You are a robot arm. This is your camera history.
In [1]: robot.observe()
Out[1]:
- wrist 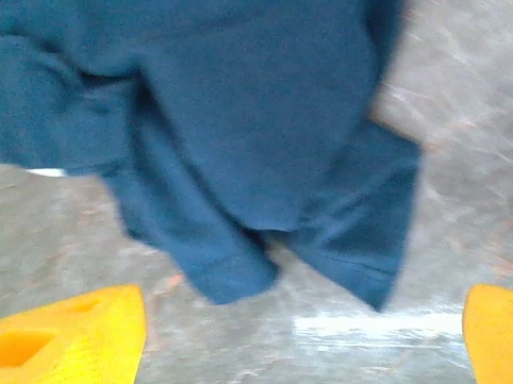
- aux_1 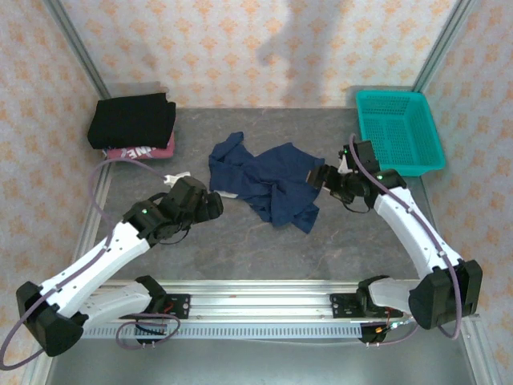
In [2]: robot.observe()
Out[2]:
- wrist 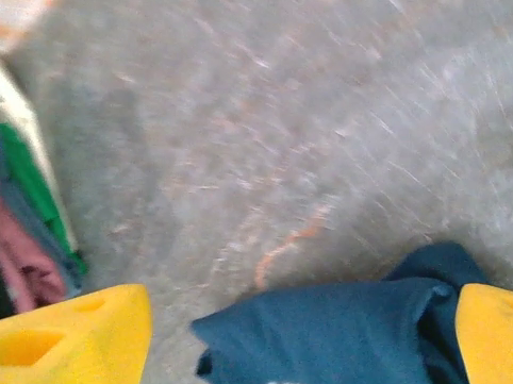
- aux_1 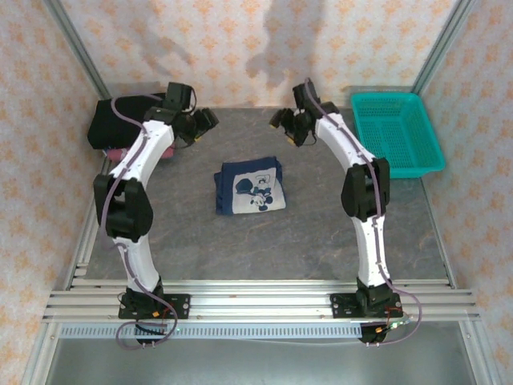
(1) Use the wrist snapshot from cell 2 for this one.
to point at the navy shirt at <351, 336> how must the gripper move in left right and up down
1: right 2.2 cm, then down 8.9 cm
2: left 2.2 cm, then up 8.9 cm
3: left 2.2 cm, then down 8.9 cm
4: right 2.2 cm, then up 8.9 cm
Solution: 1
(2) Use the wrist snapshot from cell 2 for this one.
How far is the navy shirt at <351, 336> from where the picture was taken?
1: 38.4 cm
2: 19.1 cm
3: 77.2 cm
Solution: 2
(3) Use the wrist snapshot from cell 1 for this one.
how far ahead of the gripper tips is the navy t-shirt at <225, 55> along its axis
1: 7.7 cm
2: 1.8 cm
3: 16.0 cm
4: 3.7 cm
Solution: 3
